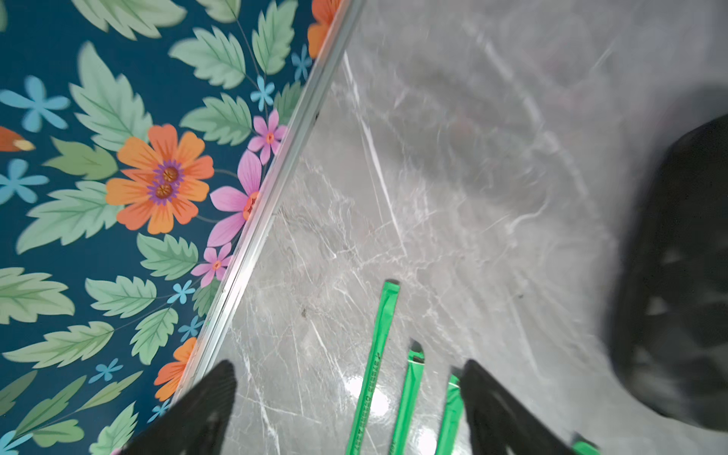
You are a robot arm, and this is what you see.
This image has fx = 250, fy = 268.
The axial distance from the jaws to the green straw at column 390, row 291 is 115 millimetres.
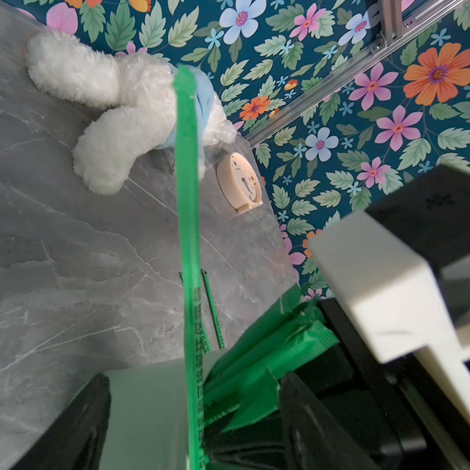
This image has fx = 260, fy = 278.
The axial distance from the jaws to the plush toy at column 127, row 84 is 313 millimetres.
